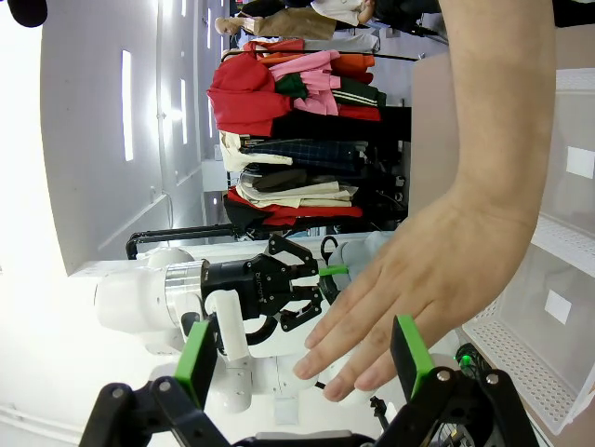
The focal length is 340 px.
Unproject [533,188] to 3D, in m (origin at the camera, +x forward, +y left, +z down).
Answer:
(0.161, -0.136, -0.023)

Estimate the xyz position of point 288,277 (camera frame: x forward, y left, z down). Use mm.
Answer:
(417, 12, 59)

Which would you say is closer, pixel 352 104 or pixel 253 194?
pixel 352 104

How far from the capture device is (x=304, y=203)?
2010 millimetres

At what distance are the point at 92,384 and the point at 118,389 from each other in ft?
8.69

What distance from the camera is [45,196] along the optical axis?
1594 millimetres

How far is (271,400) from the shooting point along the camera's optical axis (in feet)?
6.99

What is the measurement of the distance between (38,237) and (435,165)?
84.70 inches

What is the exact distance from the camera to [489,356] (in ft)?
1.48

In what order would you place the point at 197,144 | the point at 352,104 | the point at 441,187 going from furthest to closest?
the point at 197,144
the point at 352,104
the point at 441,187

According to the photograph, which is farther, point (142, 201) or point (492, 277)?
point (142, 201)

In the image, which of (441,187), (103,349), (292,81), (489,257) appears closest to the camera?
(489,257)

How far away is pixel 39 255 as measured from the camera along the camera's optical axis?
5.537 feet

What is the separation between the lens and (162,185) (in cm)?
374.6

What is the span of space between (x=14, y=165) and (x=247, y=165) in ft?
4.89

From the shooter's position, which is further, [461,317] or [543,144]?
[461,317]

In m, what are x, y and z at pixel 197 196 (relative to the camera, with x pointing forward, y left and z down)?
(5.423, 1.675, -0.550)

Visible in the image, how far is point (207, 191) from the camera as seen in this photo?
589.7cm

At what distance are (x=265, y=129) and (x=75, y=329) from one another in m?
1.79

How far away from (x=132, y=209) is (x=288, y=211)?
1731 millimetres

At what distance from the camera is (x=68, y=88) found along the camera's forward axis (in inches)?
67.67

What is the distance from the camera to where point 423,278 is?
0.646 ft

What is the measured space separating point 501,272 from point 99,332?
2.31 m
